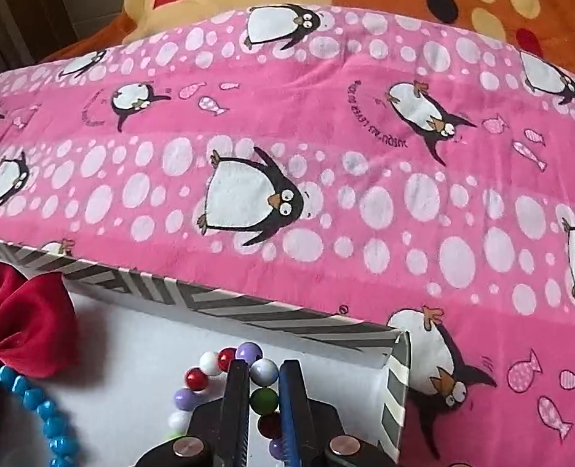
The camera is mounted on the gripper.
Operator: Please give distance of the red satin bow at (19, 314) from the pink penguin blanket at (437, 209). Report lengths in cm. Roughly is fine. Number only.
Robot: 21
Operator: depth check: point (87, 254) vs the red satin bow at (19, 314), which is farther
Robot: point (87, 254)
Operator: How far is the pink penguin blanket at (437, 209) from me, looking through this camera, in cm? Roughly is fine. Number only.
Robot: 18
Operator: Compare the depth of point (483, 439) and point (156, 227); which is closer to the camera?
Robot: point (483, 439)
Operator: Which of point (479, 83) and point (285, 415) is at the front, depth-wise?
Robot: point (285, 415)
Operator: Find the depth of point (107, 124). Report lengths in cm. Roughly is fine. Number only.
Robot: 23
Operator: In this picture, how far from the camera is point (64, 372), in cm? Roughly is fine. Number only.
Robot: 14
